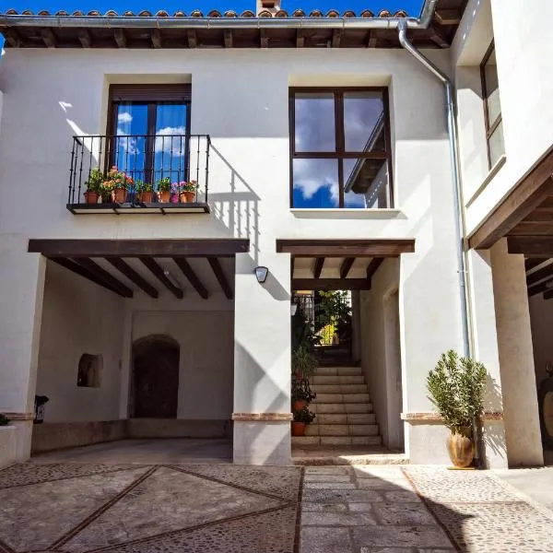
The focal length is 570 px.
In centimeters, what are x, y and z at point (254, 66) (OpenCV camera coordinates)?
(-31, -300, 815)

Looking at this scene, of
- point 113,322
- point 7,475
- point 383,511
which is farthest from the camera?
point 113,322

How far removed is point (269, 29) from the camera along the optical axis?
7902mm

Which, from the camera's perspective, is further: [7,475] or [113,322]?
[113,322]

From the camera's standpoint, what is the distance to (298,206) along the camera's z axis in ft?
26.3

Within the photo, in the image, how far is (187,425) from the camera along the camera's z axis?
1169cm

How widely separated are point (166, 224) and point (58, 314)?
9.72 feet

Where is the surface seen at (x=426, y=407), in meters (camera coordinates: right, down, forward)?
(1.89, 1.66, 7.18)

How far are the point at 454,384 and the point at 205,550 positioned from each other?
3.96 m

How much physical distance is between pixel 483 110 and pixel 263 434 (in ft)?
16.9

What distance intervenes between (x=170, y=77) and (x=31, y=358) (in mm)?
4385

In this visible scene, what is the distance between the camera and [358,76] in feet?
26.8

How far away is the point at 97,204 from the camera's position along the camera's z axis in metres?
7.57

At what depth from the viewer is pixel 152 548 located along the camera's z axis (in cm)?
404

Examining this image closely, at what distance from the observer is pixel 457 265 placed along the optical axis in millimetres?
7477

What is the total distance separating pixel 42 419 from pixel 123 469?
2.77m

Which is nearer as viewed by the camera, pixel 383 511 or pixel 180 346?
pixel 383 511

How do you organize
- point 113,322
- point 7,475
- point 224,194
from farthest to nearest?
point 113,322
point 224,194
point 7,475

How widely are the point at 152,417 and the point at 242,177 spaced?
6.26 metres

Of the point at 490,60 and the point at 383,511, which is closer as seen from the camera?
the point at 383,511

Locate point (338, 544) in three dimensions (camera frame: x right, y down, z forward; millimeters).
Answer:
(450, 1936, 4113)

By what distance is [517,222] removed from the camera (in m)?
6.25

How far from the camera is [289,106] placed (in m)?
8.41
